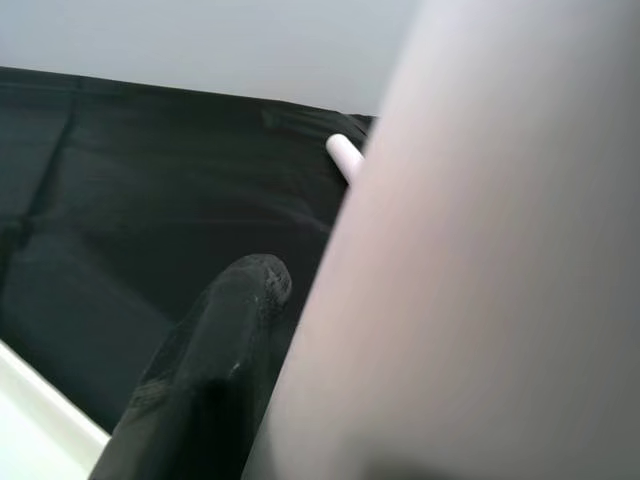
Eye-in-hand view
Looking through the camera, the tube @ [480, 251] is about 0.07 metres away.
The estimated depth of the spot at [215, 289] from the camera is 0.08 metres.
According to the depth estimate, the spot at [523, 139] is 0.07 metres from the camera.
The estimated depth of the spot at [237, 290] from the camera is 0.07 metres.
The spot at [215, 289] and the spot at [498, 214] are 0.05 metres apart.
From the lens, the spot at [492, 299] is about 0.06 metres away.
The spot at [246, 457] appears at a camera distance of 0.06 metres.
